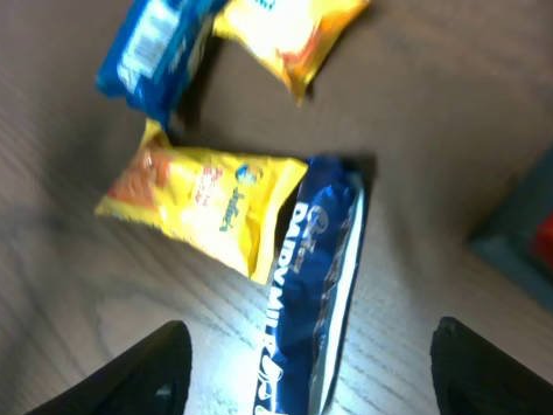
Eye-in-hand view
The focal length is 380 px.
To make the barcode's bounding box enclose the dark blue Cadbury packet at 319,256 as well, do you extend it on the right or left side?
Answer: right
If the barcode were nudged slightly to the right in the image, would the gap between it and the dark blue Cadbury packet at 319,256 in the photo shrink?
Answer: yes
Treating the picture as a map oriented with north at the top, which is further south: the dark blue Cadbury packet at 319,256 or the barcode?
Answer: the dark blue Cadbury packet
